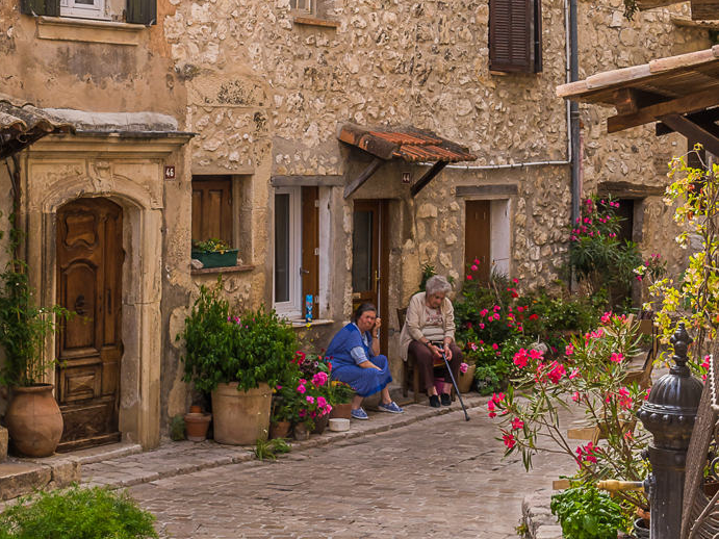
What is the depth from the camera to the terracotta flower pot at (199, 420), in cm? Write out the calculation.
Opposite edges: (197, 404), (197, 441)
Actual size parallel to the image plane ≈ 32.7 cm
Size in pixels = 441 − 404 = 37 px
Focal length ≈ 1360 px
Distance from the camera = focal length × actual size / size in pixels = 1360 × 32.7 / 37 = 1201.9 cm
